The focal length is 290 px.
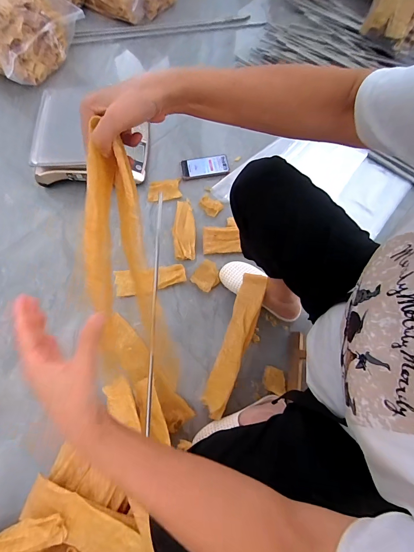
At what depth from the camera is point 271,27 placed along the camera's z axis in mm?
1207

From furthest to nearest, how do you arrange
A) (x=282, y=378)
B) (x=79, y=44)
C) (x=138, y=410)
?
(x=79, y=44) → (x=282, y=378) → (x=138, y=410)

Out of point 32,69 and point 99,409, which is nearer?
point 99,409

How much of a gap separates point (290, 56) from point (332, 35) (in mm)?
183

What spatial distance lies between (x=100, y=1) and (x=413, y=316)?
166.7 centimetres

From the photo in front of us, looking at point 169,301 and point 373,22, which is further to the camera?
point 373,22

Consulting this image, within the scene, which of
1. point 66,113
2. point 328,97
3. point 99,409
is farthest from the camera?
point 66,113

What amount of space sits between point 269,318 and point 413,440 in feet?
1.862

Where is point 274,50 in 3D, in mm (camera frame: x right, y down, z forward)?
(259, -865, 1127)

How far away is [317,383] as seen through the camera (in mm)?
461

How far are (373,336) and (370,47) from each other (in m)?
1.327

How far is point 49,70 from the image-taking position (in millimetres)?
1136

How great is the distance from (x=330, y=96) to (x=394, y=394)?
321 millimetres

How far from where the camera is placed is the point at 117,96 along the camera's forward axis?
295 millimetres

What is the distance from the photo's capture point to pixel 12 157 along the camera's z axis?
1002 mm

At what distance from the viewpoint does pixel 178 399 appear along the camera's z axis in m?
0.729

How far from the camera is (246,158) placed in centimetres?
99.1

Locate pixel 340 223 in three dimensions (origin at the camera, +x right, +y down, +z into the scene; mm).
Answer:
(212, -83, 468)

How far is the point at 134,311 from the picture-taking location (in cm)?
82.1

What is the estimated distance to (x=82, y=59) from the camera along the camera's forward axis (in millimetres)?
1303

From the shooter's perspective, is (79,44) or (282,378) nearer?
(282,378)

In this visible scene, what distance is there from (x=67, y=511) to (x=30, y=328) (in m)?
0.500

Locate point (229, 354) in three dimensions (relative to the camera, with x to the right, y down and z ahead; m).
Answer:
(0.055, 0.189, 0.711)
